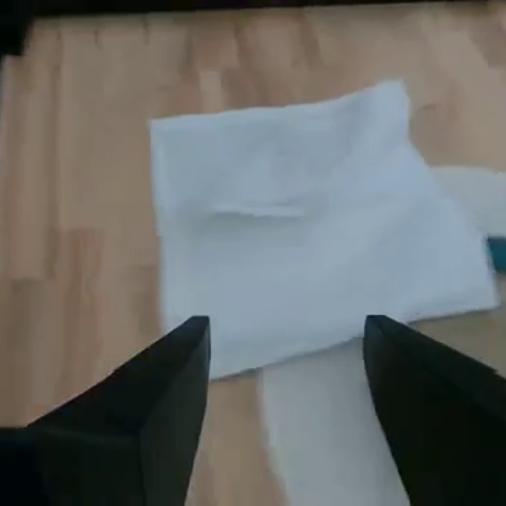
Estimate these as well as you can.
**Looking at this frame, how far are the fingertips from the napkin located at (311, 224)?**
26.2 centimeters

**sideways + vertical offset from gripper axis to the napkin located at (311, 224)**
4.3 centimeters right; 4.9 centimeters down

